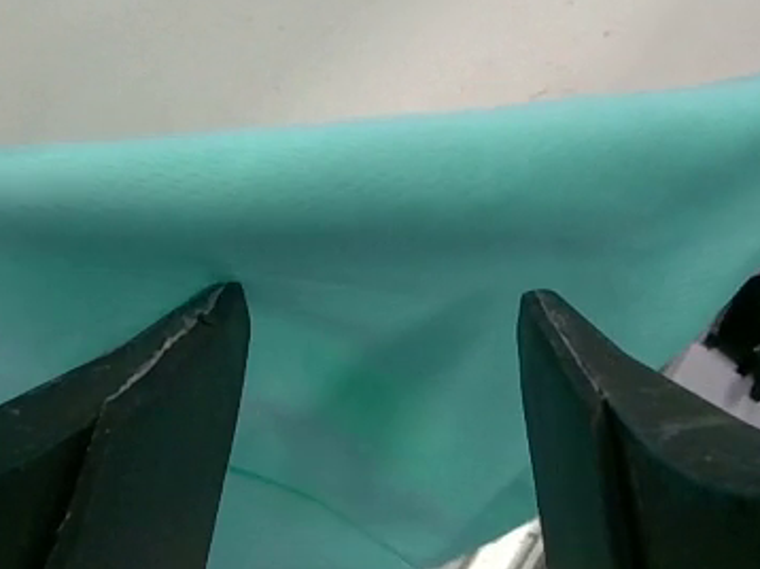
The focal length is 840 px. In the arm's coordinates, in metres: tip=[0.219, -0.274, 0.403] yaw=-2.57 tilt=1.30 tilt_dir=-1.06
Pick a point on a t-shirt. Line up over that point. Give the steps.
T-shirt: at (385, 204)
Spot straight below the gripper: (360, 342)
Offset right in the image ≈ -0.002 m
Offset up in the image ≈ 0.013 m
Image right, in the arm's axes = (cos(yaw), sin(yaw)) = (cos(-2.57), sin(-2.57)) = (-0.841, -0.541)
Image up, in the arm's axes = (-sin(yaw), cos(yaw)) = (0.541, -0.841)
Move = offset right × image right + offset up × image up = -0.002 × (-0.841, -0.541) + 0.013 × (0.541, -0.841) = (0.009, -0.010) m
New position = tip + move = (0.219, -0.274) + (0.009, -0.010) = (0.228, -0.284) m
Length of the move = √(0.009² + (-0.010)²) = 0.013 m
Lined up already (within 0.02 m)? 0.013 < 0.02, so yes
